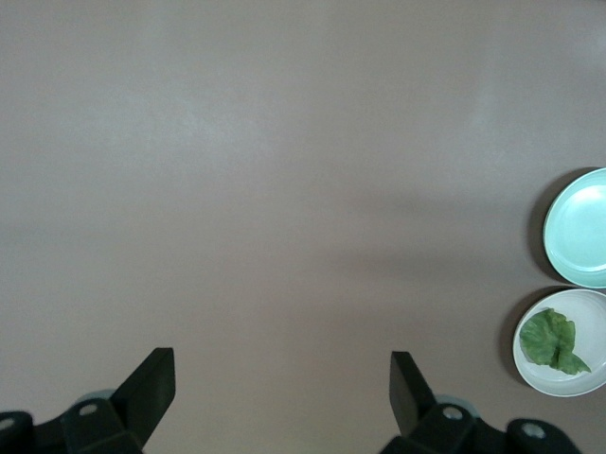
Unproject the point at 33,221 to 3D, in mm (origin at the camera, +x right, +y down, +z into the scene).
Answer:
(-452, -15, 603)

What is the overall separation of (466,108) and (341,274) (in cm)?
33.4

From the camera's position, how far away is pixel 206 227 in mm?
606

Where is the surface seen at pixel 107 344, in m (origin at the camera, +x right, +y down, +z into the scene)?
(-0.350, 0.201, 0.643)

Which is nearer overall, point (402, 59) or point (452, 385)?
point (402, 59)

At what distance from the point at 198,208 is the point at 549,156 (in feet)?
1.894

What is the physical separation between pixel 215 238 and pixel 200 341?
0.618 feet

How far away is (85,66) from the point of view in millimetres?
561

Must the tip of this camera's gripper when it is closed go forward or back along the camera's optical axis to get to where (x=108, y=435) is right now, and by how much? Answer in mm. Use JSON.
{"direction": "back", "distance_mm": 72}

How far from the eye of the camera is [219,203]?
59.9cm

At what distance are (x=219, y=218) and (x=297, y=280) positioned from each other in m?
0.166

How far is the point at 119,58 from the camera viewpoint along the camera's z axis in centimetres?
55.9

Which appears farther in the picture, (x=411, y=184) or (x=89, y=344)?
(x=89, y=344)

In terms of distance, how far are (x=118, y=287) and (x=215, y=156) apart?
0.919 ft

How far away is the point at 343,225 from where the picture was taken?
607 millimetres

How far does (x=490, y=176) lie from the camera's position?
0.594m

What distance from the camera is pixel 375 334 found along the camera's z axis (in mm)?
641

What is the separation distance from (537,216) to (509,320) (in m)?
0.186

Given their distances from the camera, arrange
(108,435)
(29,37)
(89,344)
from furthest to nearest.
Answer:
(89,344)
(29,37)
(108,435)

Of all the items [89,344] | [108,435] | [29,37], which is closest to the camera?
[108,435]

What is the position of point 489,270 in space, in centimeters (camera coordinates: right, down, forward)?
(31.2, 6.6, 62.2)

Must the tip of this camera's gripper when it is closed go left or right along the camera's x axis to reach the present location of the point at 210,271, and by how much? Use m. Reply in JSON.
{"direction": "left", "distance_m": 0.150}

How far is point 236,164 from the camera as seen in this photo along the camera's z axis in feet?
1.930

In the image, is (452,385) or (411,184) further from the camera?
(452,385)

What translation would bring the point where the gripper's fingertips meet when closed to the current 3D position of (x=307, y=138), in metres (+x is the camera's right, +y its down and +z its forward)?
(0.012, -0.209, 0.418)

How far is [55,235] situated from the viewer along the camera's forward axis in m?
0.607

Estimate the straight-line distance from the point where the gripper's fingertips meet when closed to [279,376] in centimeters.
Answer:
53.1
